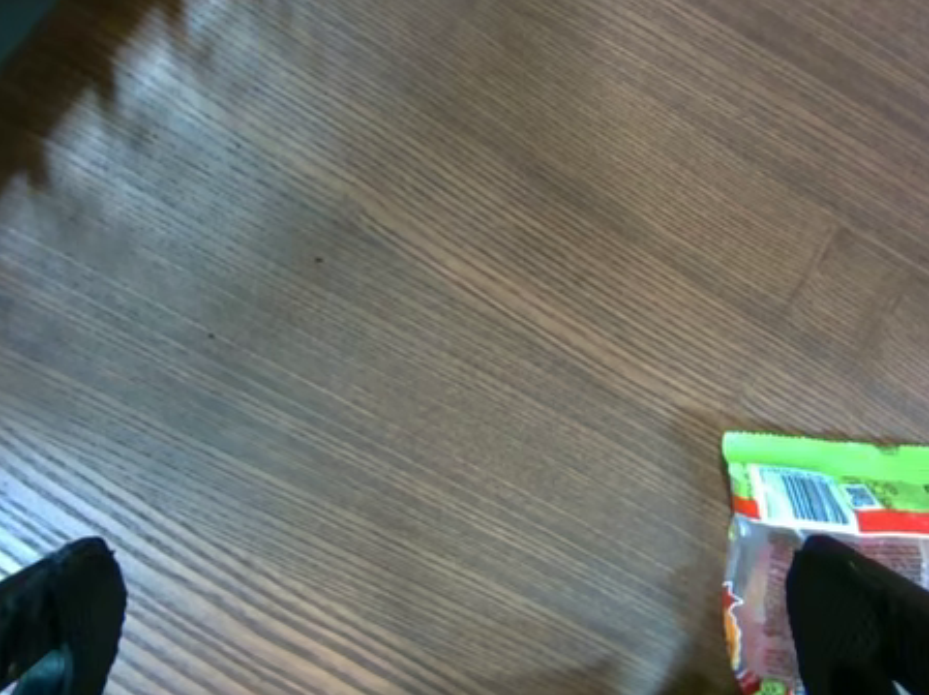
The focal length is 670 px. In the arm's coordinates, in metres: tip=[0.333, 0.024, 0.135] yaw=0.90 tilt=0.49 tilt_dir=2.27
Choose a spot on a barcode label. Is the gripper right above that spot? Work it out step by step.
Barcode label: pixel (799, 497)
Spot straight below the gripper: (412, 440)
Error right in the image ≈ 0.147 m
Error up in the image ≈ -0.021 m
Image right, in the arm's axes = (cos(yaw), sin(yaw)) = (cos(0.90), sin(0.90)) = (0.622, 0.783)
Image up, in the arm's axes = (-sin(yaw), cos(yaw)) = (-0.783, 0.622)
Move = error right × image right + error up × image up = 0.147 × (0.622, 0.783) + (-0.021) × (-0.783, 0.622) = (0.108, 0.102) m
Target = tip + move = (0.333, 0.024) + (0.108, 0.102) = (0.441, 0.126) m
Length of the move = √(0.108² + 0.102²) = 0.149 m
Lined up (within 0.02 m)? 0.149 ≥ 0.02, so no
